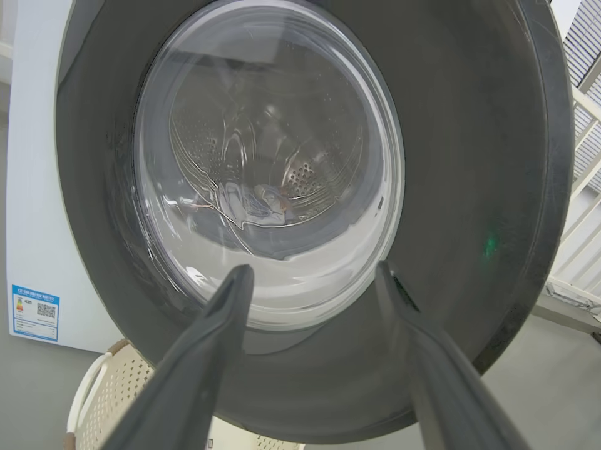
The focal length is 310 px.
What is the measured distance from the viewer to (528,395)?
0.93 metres

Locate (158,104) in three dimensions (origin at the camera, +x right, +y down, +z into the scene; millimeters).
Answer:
(-165, -140, 361)

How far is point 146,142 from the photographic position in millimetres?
373

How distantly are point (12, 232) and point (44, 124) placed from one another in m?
0.17

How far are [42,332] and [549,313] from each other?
200.8 cm

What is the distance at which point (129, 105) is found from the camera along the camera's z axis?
1.135 feet

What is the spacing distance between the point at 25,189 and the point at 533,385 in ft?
4.72

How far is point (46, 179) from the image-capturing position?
1.246ft

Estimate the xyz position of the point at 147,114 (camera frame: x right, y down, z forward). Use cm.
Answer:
(-17.8, -12.9, 36.2)

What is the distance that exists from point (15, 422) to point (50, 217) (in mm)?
295

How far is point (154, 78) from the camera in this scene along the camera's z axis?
0.34 m

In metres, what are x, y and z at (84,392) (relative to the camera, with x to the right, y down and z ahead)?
(-0.256, 0.200, 0.373)

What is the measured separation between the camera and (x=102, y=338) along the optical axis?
52.3 cm

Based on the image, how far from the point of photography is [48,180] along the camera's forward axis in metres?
0.38

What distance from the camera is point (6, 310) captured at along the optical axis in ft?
1.79

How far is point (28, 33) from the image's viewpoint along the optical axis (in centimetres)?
30.4
